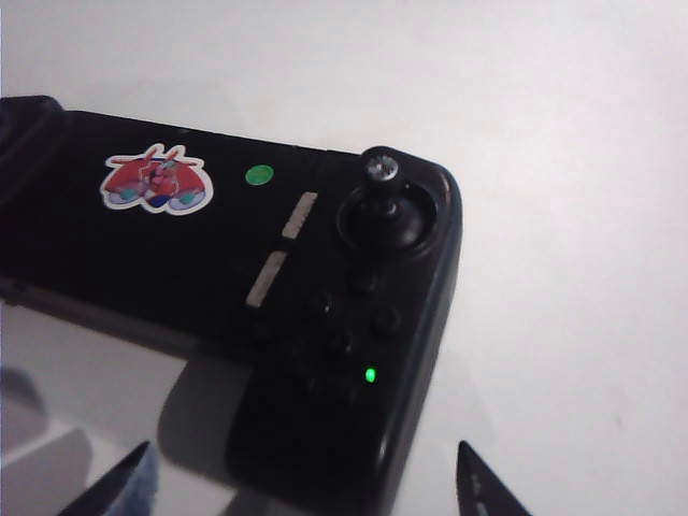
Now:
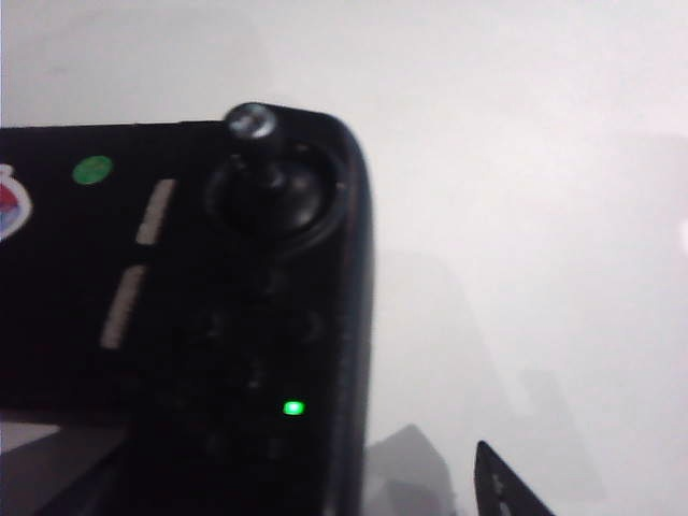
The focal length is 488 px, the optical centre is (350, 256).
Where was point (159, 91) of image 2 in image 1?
hidden
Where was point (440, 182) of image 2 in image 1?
hidden
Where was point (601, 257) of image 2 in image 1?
[557, 231]
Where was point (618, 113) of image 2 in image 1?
[562, 125]
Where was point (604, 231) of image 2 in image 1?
[558, 212]
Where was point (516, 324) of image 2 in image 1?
[498, 285]
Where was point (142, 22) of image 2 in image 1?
[179, 91]
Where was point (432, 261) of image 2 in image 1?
hidden
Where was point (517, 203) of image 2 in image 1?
[491, 199]
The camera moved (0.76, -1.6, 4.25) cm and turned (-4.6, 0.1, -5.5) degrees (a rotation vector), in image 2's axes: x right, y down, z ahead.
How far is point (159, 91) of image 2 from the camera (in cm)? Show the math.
Match in image 1: hidden, so can't triangulate
Estimated depth: about 18.5 cm
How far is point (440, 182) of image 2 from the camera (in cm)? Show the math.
Match in image 1: hidden, so can't triangulate
Estimated depth: about 15.0 cm
